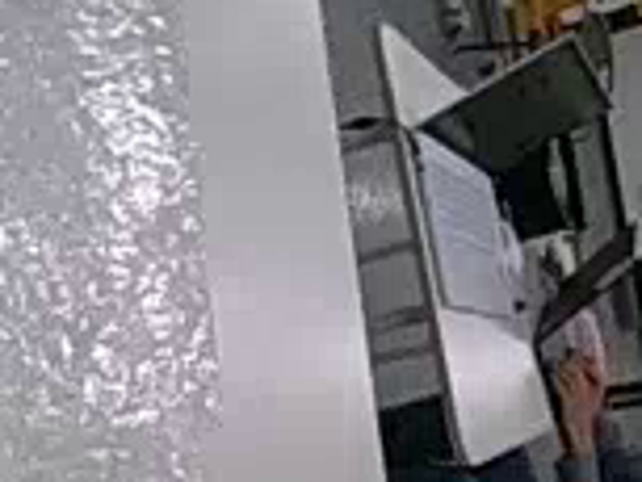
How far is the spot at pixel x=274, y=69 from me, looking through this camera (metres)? 0.596
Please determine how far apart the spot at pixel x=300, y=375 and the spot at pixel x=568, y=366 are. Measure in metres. 1.211
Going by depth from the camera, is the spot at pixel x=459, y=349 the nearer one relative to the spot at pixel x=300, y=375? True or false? false
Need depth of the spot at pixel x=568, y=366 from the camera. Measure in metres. 1.628
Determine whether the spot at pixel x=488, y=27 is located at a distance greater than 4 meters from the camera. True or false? true
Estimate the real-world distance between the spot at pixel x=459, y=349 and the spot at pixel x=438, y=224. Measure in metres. 0.168
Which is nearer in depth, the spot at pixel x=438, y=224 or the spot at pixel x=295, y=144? spot at pixel x=295, y=144
